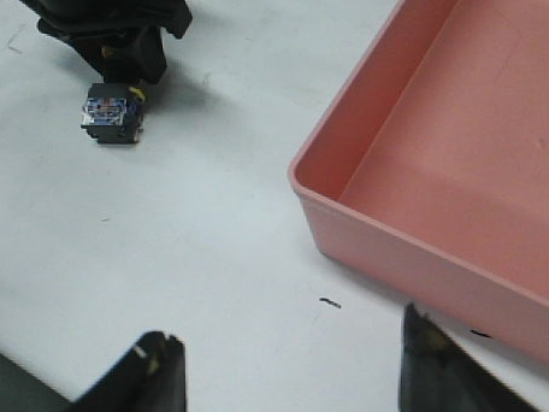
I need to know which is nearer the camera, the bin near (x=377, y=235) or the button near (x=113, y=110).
The bin is closest.

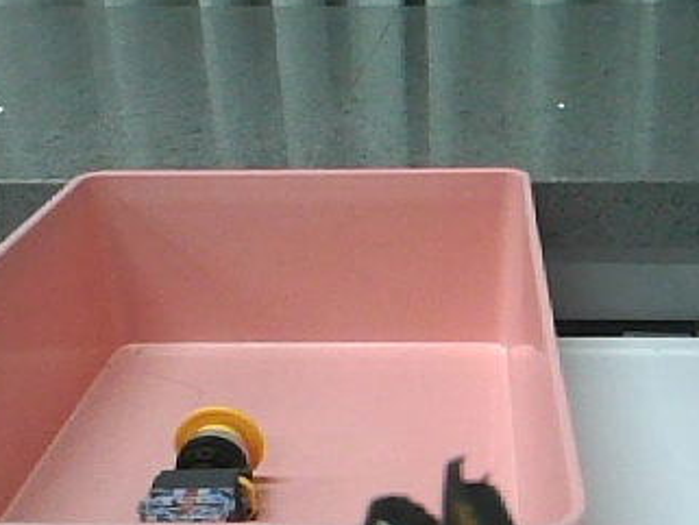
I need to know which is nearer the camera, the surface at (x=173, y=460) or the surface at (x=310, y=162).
The surface at (x=173, y=460) is closest.

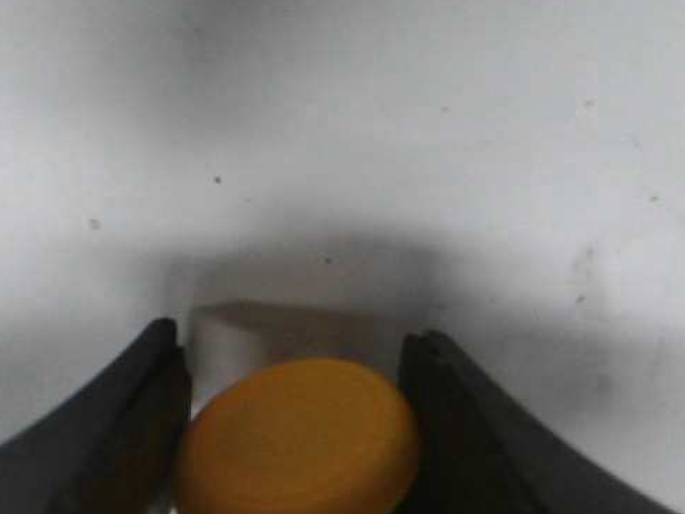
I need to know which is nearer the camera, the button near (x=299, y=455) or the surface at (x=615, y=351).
The button near (x=299, y=455) is closest.

